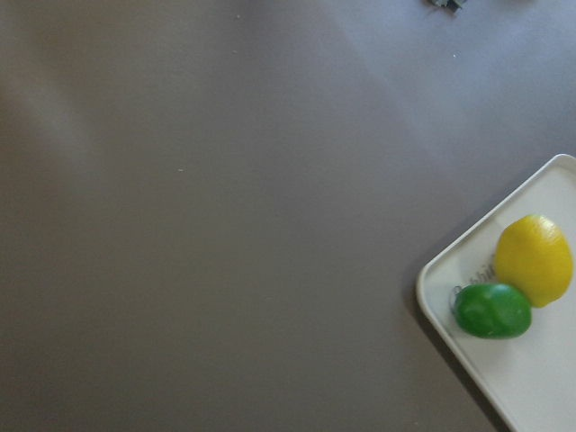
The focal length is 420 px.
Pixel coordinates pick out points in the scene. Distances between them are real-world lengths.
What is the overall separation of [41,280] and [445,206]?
365mm

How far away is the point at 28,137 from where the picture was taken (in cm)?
32.8

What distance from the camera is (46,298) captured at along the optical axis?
29.6 cm

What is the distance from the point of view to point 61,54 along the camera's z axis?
0.36m

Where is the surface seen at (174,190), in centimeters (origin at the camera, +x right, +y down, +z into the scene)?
(-9.5, -2.4, 35.0)

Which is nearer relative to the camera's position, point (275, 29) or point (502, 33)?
point (275, 29)

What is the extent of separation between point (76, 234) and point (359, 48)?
1.140ft

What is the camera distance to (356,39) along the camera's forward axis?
18.51 inches

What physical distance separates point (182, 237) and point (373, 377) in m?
0.20

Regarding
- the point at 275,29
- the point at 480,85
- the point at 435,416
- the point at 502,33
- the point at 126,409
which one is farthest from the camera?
the point at 502,33

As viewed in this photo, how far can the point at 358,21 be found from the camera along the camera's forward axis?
481 mm

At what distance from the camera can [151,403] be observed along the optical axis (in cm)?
29.4

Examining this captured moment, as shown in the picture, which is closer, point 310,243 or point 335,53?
point 310,243

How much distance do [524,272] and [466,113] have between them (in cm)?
20.0

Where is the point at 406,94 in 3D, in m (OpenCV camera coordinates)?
(0.131, -0.137, 0.464)

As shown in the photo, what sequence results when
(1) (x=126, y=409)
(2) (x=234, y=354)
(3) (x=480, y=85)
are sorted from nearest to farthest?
(1) (x=126, y=409) → (2) (x=234, y=354) → (3) (x=480, y=85)

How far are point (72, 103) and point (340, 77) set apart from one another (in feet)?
0.85

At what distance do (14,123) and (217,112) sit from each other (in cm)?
16.2

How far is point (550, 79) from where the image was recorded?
0.55 meters

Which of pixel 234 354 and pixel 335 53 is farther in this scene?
pixel 335 53

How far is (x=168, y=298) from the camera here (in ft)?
1.05

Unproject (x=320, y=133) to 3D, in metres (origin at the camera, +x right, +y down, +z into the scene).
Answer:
(0.032, -0.084, 0.413)

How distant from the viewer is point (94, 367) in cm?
29.1
